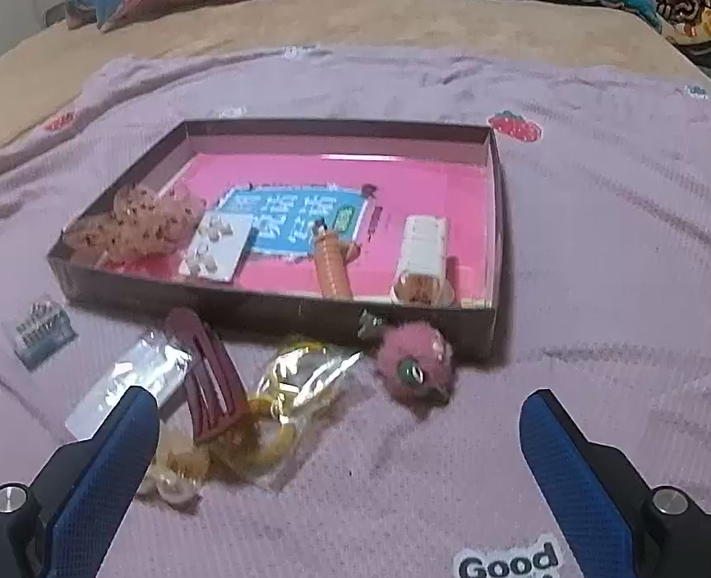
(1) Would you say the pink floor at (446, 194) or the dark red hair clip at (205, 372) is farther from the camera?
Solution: The pink floor.
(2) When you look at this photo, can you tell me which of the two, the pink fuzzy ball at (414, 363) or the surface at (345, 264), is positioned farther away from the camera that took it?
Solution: The surface at (345, 264).
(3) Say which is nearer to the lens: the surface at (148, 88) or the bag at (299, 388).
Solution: The bag at (299, 388).
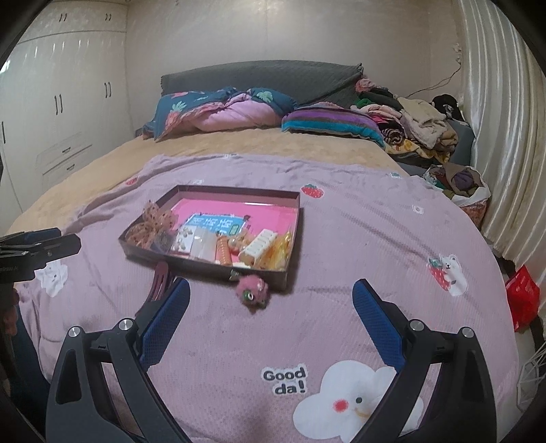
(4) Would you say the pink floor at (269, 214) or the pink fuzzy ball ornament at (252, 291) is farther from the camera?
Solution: The pink floor.
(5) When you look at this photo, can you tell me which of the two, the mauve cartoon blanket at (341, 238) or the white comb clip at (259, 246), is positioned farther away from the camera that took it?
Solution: The mauve cartoon blanket.
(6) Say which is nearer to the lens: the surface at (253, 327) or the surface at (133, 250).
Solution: The surface at (253, 327).
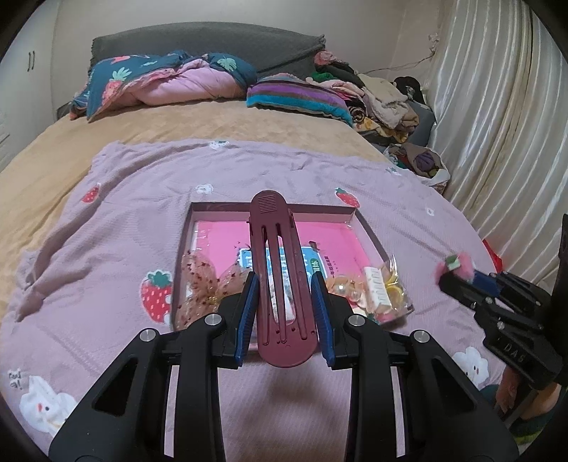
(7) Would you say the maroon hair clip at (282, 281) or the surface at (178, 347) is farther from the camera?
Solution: The maroon hair clip at (282, 281).
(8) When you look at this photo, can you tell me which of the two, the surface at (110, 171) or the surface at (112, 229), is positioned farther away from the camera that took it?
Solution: The surface at (110, 171).
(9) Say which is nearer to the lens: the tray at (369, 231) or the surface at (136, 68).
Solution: The tray at (369, 231).
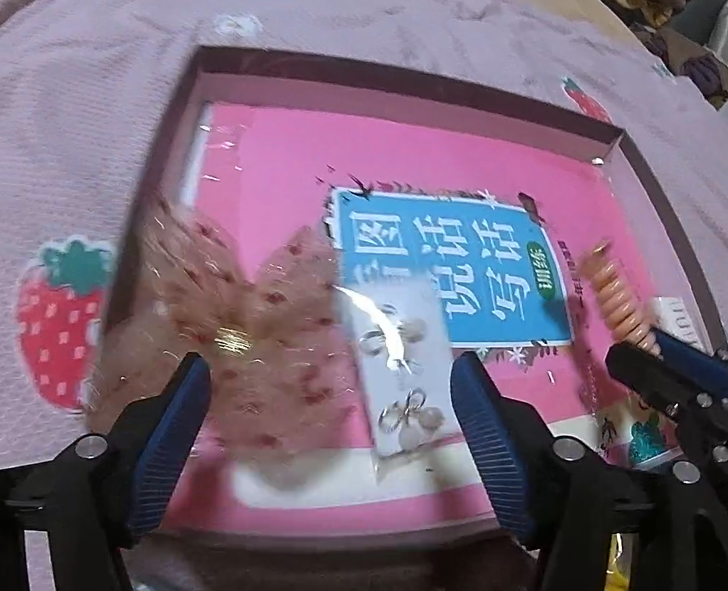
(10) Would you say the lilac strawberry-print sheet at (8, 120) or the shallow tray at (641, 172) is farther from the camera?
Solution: The shallow tray.
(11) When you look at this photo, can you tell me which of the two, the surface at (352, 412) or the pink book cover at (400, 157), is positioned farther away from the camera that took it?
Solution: The pink book cover at (400, 157).
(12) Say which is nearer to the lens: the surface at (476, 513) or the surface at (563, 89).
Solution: The surface at (476, 513).
